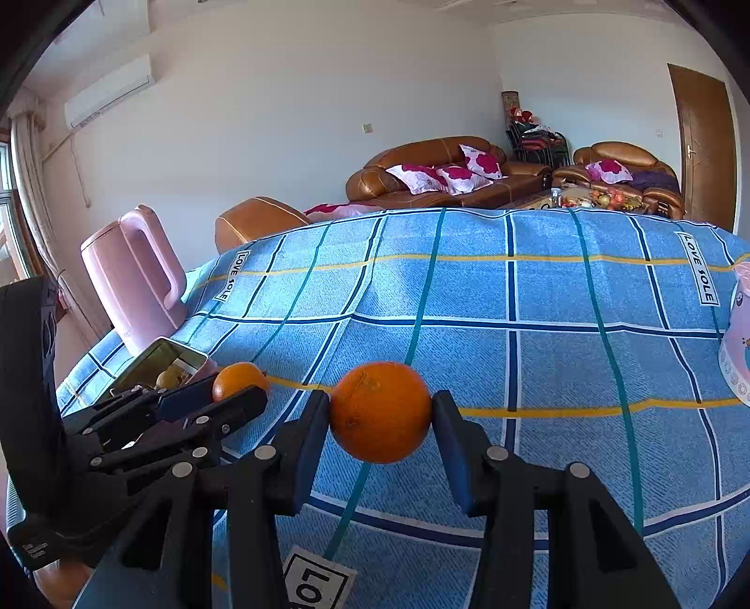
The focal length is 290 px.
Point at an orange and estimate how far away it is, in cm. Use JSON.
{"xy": [381, 402], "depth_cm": 10.8}
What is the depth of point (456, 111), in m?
2.640
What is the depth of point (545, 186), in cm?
246.8
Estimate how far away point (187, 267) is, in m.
1.884
